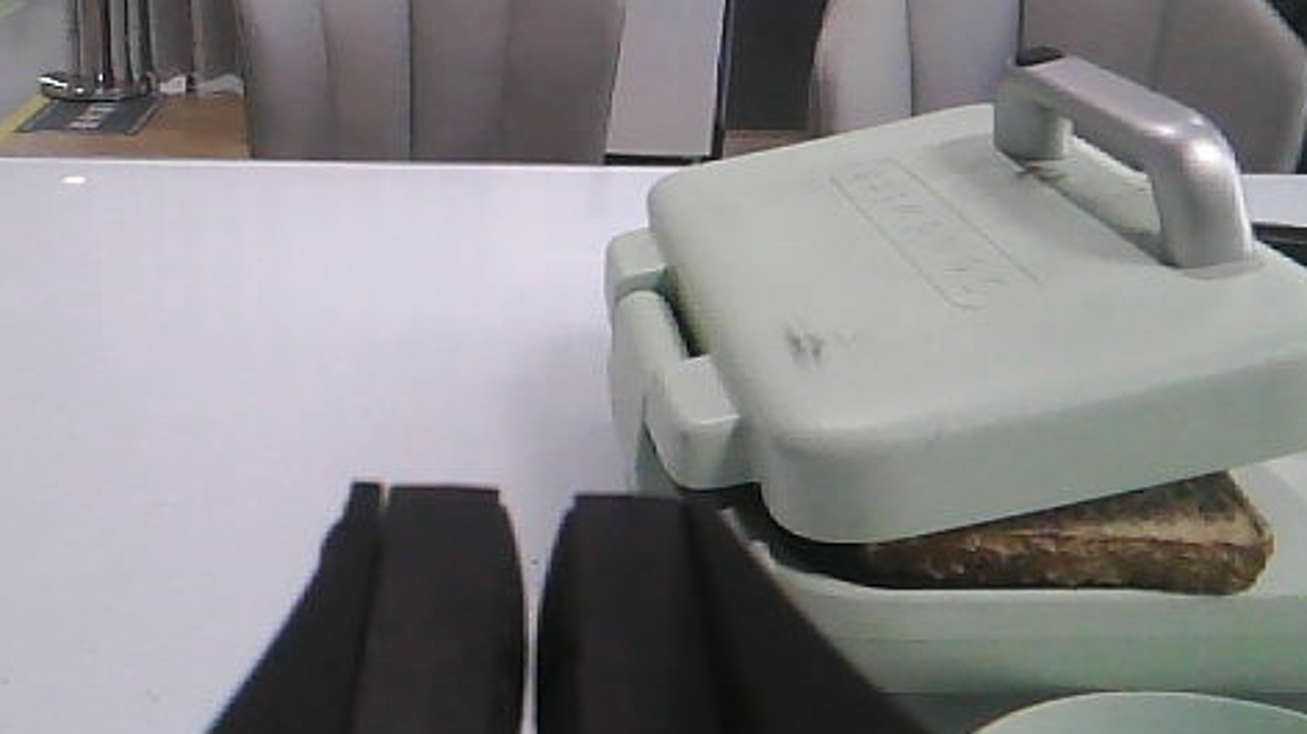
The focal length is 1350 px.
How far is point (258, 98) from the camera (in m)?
1.615
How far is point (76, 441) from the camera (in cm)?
54.1
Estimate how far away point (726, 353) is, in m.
0.411
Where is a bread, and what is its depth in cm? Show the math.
Location: (1194, 535)
Endpoints: (895, 587), (1266, 526)
Apparent span = √((1266 - 895)² + (587 - 526)²) = 376 px
Real span ≈ 10.0 cm
Depth = focal length × real span / apparent span = 1350 × 10.0 / 376 = 35.9 cm
